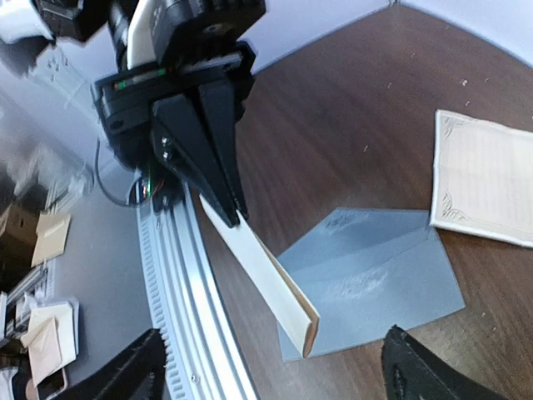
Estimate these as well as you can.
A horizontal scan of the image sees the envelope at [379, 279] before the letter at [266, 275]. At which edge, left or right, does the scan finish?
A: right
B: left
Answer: B
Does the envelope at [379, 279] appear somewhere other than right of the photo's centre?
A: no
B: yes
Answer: A
